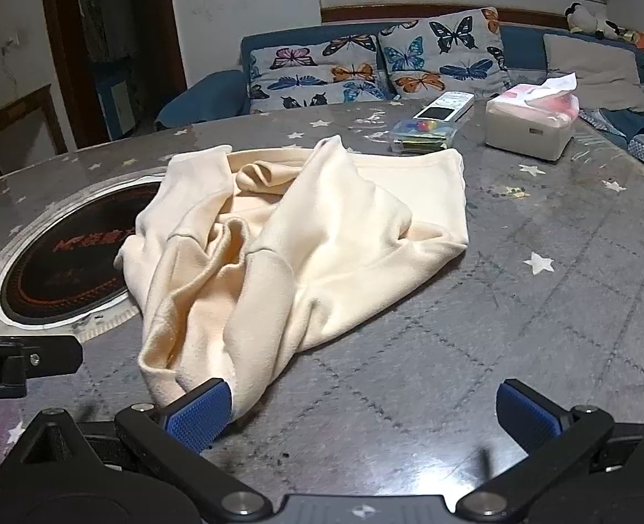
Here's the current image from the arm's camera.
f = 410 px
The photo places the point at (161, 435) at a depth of 3.0 in.
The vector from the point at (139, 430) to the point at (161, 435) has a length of 0.2 in.
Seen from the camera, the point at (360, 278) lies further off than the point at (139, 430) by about 6.3 in.
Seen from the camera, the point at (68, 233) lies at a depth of 15.6 in.
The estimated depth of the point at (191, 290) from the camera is 7.9 in.
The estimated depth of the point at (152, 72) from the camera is 129.6 in.
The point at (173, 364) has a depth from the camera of 7.4 in.
